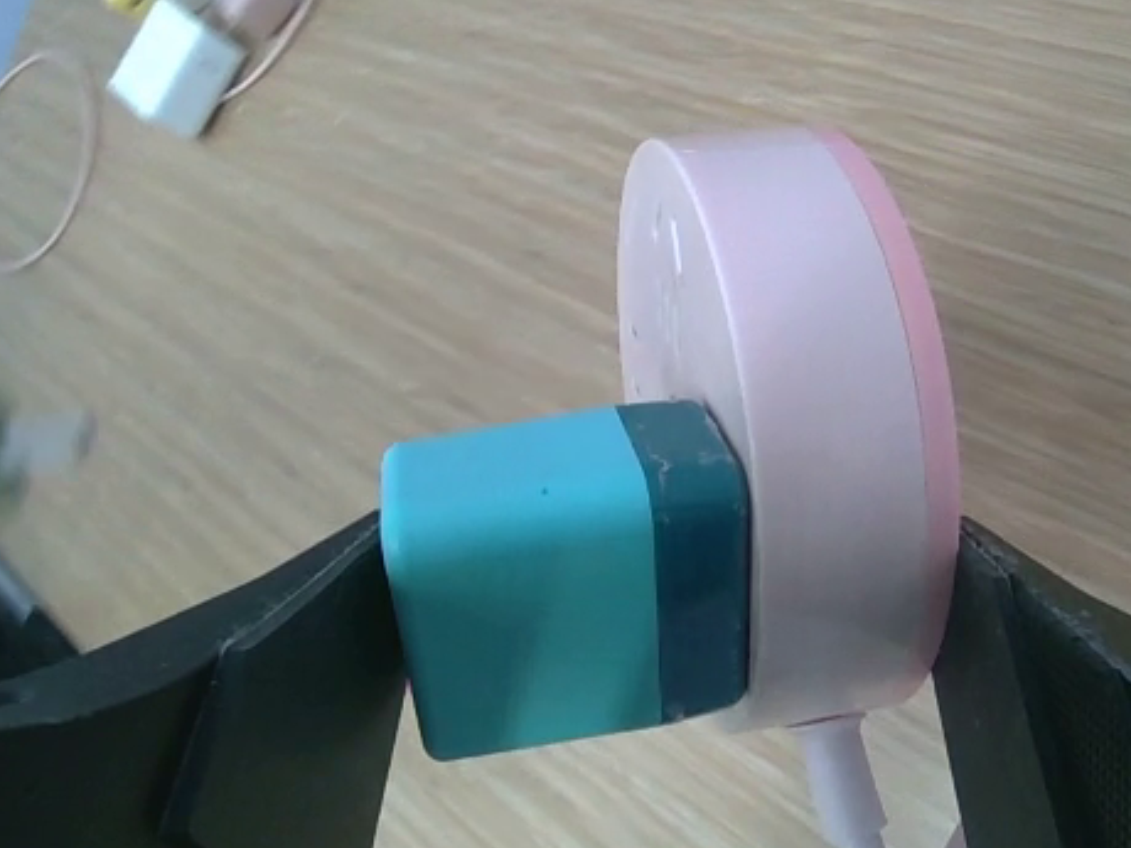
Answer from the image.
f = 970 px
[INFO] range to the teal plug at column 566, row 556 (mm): 115
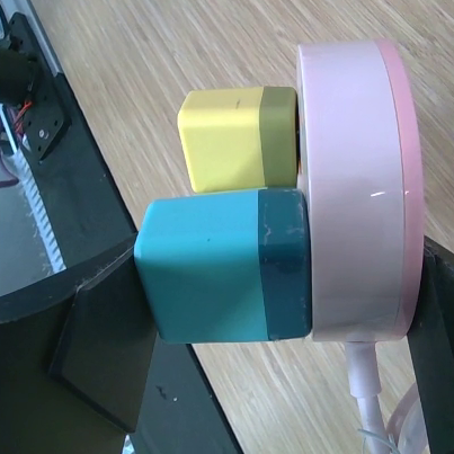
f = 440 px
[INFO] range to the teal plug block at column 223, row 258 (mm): 110
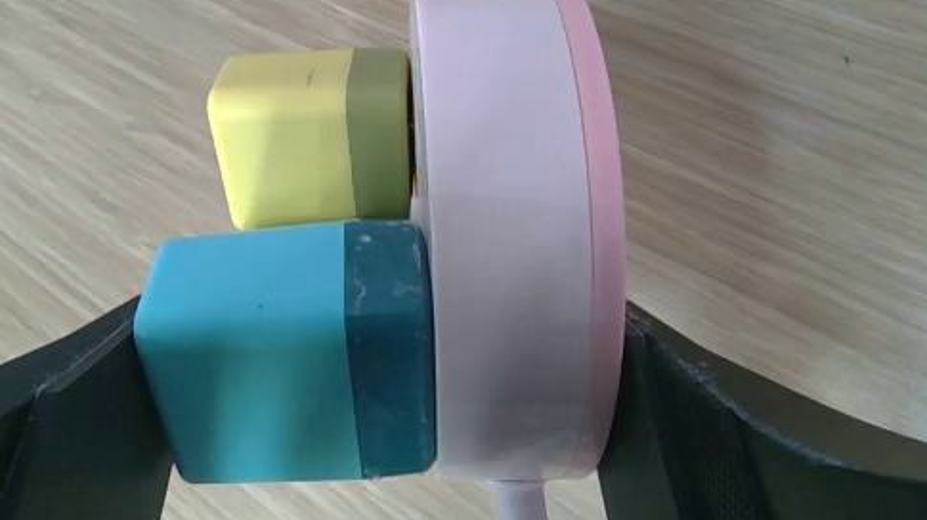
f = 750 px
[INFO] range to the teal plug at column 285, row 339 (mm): 111
